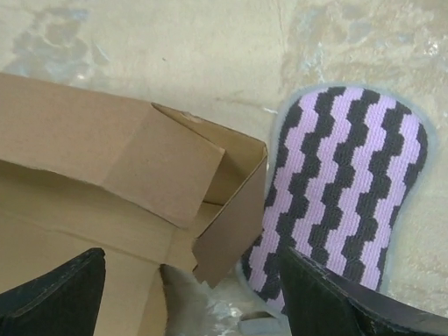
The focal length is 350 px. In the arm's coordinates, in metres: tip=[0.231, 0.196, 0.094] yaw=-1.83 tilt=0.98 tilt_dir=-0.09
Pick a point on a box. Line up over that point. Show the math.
Box: pixel (17, 174)
Where the gripper would land: (222, 250)
Offset right in the picture ≈ -0.160 m
Offset up in the picture ≈ 0.058 m
Picture right, in the arm's axes = (cos(yaw), sin(yaw)) = (cos(-1.83), sin(-1.83)) = (-0.256, -0.967)
Picture up, in the arm's axes = (-sin(yaw), cos(yaw)) = (0.967, -0.256)
Move = offset right × picture right + offset up × picture up = -0.160 × (-0.256, -0.967) + 0.058 × (0.967, -0.256) = (0.097, 0.140) m
New position = tip + move = (0.231, 0.196) + (0.097, 0.140) = (0.328, 0.336) m
Distance to move = √(0.097² + 0.140²) = 0.170 m
Lined up before moving (within 0.02 m)? 0.170 ≥ 0.02, so no
